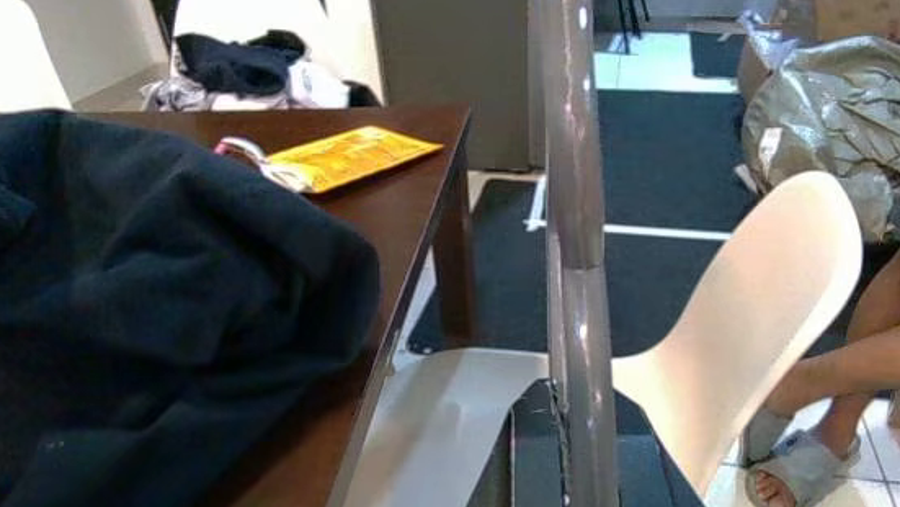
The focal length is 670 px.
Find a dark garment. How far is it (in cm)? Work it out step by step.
Location: (249, 69)
Edge pixels: (184, 65), (293, 63)
Size in pixels = √((293 - 184)² + (65 - 63)²) = 109 px
Real size ≈ 18.2 cm
Distance from the camera = focal length · real size / size in pixels = 670 · 18.2 / 109 = 111.9 cm
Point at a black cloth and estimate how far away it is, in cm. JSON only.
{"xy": [172, 295], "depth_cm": 28.7}
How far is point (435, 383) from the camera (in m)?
0.840
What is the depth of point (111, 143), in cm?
33.0
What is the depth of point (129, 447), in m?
0.267
